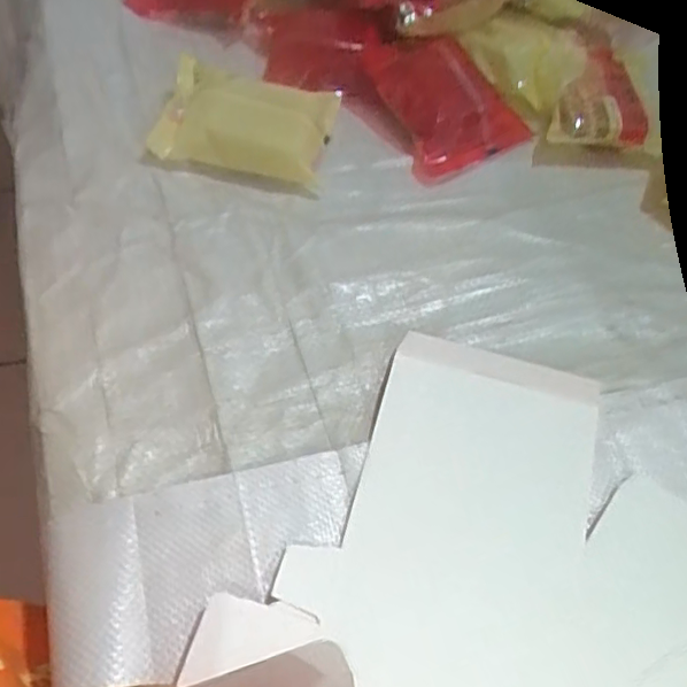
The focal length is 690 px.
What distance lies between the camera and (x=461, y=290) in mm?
463

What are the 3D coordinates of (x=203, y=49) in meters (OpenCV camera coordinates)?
(-0.120, -0.252, 0.593)

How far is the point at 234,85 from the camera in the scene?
1.649 feet

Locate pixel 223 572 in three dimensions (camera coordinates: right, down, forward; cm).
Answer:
(-6.2, 11.9, 35.9)

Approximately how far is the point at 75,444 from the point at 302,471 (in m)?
0.13

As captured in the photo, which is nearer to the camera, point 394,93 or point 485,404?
point 485,404

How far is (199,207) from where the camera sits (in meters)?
0.49

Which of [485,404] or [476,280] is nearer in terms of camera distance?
[485,404]

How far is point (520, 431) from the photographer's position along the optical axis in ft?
1.33

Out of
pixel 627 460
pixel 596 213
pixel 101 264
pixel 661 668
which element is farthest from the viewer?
pixel 596 213

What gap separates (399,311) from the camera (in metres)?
0.46

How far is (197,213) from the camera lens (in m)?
0.48

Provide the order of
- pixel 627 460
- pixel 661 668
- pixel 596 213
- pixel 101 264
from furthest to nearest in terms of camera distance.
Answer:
pixel 596 213 > pixel 101 264 > pixel 627 460 > pixel 661 668

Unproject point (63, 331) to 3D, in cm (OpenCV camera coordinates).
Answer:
(-17.6, -0.8, 43.5)

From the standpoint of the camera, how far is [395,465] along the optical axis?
39.0cm

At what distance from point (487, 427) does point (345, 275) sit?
14.0cm

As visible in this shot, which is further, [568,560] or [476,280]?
[476,280]

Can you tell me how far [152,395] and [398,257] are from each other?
0.18 metres

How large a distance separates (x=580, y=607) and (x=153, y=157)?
39.8 centimetres

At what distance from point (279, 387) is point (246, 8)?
33.6 cm

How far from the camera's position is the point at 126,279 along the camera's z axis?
0.46 metres

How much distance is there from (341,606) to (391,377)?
136 mm

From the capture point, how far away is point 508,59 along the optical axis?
555 millimetres
